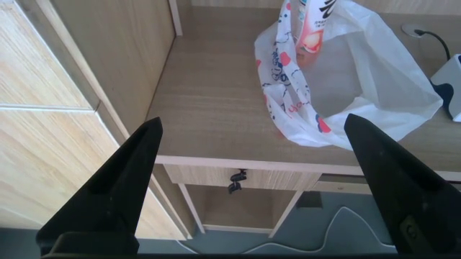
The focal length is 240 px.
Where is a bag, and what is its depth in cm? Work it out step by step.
Location: (374, 79)
Edges: (272, 119), (394, 33)
Size in the image = √((394 - 272)² + (119 - 33)²) = 149 px
Real size ≈ 26.3 cm
Distance = focal length · real size / size in the image = 240 · 26.3 / 149 = 42.4 cm
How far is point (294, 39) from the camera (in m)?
0.45
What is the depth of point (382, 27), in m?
0.42
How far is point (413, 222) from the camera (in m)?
0.08
